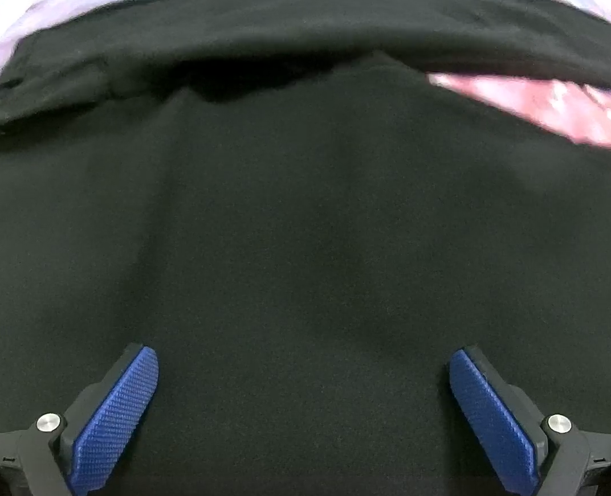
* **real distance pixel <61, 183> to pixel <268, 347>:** 13.0 cm.
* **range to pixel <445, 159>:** 14.4 cm.
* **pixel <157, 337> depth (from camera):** 10.9 cm.
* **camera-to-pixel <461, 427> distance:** 9.6 cm.
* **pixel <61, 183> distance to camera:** 14.2 cm.
